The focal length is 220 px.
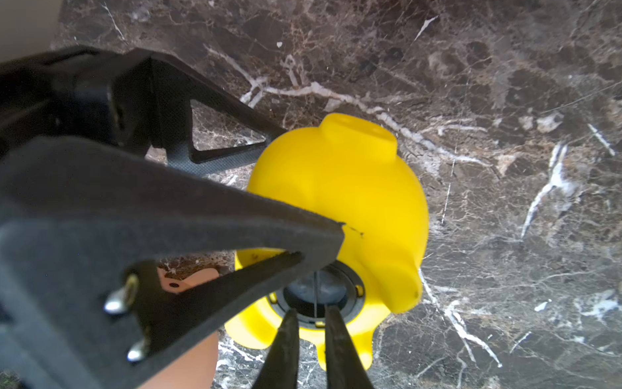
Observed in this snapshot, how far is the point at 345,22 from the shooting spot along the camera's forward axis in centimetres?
15.6

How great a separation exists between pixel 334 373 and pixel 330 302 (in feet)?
0.14

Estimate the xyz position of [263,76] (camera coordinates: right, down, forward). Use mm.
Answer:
(-36, -84, 169)

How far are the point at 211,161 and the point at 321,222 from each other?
100 mm

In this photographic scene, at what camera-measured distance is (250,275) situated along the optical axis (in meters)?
0.08

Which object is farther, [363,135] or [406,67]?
[406,67]

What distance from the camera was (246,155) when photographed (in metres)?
0.15

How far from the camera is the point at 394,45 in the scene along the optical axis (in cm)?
15.6

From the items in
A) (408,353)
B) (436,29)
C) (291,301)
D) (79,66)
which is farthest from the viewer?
(408,353)

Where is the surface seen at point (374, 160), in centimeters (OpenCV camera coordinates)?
(2.8, -1.4, 9.8)

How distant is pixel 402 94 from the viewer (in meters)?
0.16

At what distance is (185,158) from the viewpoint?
13.6 cm

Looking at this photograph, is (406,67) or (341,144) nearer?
(341,144)

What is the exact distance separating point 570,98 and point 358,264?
0.644 feet

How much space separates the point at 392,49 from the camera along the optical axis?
6.19 inches

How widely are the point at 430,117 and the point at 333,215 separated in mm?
126

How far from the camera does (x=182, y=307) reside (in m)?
0.07

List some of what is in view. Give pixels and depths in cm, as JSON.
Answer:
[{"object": "round black plug", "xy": [314, 288], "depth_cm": 10.5}]
